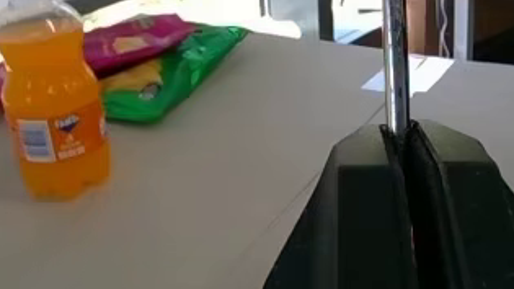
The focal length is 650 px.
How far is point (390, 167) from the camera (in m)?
0.078
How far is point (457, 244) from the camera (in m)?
0.066
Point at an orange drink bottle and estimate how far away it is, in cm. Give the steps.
Position in the image: (49, 105)
Edges: (2, 87), (92, 71)
Size in the image = sqrt((92 - 2)^2 + (87 - 71)^2) = 91 px
Real size: about 5.7 cm
Distance = focal length * real size / size in the image = 650 * 5.7 / 91 = 40.7 cm
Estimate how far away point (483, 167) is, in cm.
7.8
